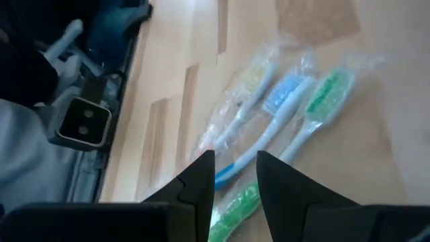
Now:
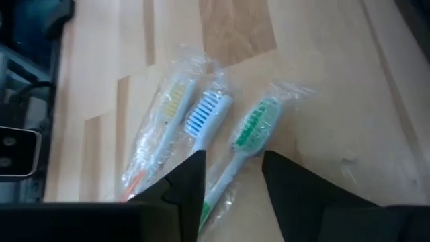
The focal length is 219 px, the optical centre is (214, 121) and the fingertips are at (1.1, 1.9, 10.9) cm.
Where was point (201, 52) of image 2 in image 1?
[277, 39]
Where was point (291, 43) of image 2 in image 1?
[376, 26]
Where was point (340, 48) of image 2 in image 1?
out of view
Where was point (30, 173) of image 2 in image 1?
[99, 144]
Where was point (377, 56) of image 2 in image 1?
out of view
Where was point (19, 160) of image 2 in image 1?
[93, 131]
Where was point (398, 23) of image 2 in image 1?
out of view
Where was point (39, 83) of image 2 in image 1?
[116, 71]
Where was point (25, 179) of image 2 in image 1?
[91, 151]
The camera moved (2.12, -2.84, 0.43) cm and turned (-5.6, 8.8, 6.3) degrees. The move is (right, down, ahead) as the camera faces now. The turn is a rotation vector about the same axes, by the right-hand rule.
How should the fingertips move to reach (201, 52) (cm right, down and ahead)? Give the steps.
Same point in image 1: (277, 39)
Lens distortion: small
Corrected for the turn = (277, 39) rotated by (5.6, -8.8, -6.3) degrees = (233, 12)
Parallax in y = 12 - 52 = -40 px
Pixels from centre = 12 - 121 = -109 px
Depth = (focal length · move down - pixels from centre · move ahead) / parallax = (219 · (-2.84) - (-109) · 0.43) / (-40) = (-621.96 - (-46.87)) / (-40) = -575.09 / (-40) = 14.4 cm
Right of the camera = (x - centre x) · depth / focal length = (201 - 214) · 14.4 / 219 = -0.9 cm
Down from the camera = (y - centre y) · depth / focal length = (52 - 121) · 14.4 / 219 = -4.5 cm
Offset = (right, down, depth) - fingertips = (-0.9, -4.5, 14.4) - (1.1, 1.9, 10.9) = (-2.0, -6.4, 3.5) cm
Is that point where the fingertips would close? no
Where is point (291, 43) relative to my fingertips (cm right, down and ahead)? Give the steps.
Same point in image 1: (376, 26)
Lens distortion: small
Corrected for the turn = (376, 26) rotated by (5.6, -8.8, -6.3) degrees = (324, -5)
Parallax in y = -5 - 43 = -48 px
Pixels from centre = -5 - 121 = -126 px
Depth = (focal length · move down - pixels from centre · move ahead) / parallax = (219 · (-2.84) - (-126) · 0.43) / (-48) = (-621.96 - (-54.18)) / (-48) = -567.78 / (-48) = 11.8 cm
Right of the camera = (x - centre x) · depth / focal length = (291 - 214) · 11.8 / 219 = 4.1 cm
Down from the camera = (y - centre y) · depth / focal length = (43 - 121) · 11.8 / 219 = -4.2 cm
Offset = (right, down, depth) - fingertips = (4.1, -4.2, 11.8) - (1.1, 1.9, 10.9) = (3.0, -6.1, 0.9) cm
Is that point where the fingertips would close? no
